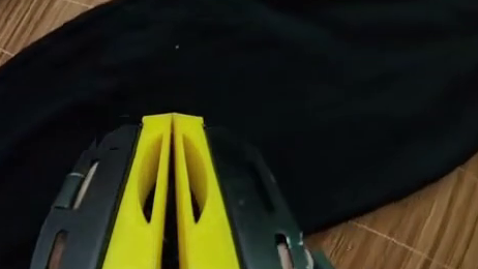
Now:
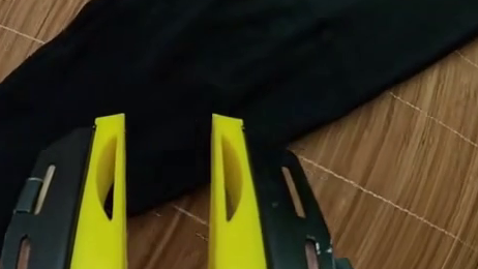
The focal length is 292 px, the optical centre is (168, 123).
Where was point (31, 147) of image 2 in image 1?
out of view
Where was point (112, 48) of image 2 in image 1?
[12, 127]
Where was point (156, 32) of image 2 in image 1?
[51, 115]
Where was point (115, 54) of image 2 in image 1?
[14, 134]
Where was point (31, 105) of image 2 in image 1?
out of view
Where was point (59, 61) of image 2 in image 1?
out of view
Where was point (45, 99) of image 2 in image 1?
out of view
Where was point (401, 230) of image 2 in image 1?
out of view
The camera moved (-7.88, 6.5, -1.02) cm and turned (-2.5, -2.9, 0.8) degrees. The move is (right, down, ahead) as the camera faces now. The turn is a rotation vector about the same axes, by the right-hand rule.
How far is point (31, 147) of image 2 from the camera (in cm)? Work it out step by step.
In image 1: out of view, so can't triangulate
Estimated depth ≈ 27.5 cm
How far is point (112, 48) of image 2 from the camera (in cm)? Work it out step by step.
In image 1: (12, 127)
Lens distortion: too large to triangulate
Estimated depth ≈ 26.5 cm
